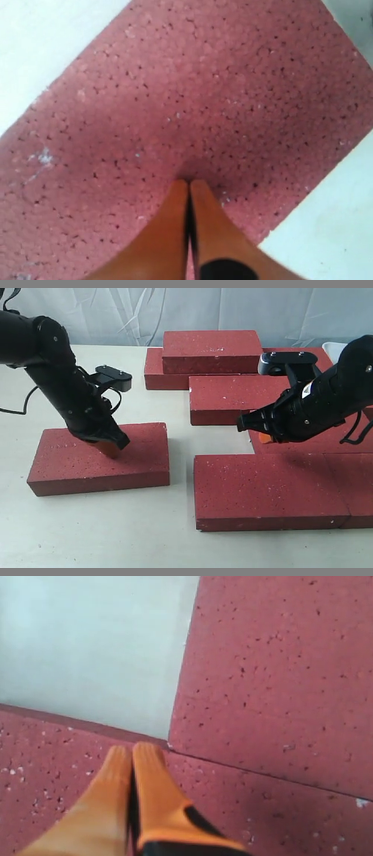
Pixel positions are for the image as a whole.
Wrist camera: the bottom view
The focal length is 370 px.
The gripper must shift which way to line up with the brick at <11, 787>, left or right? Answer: Left
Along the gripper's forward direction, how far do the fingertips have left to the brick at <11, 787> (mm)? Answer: 53 mm
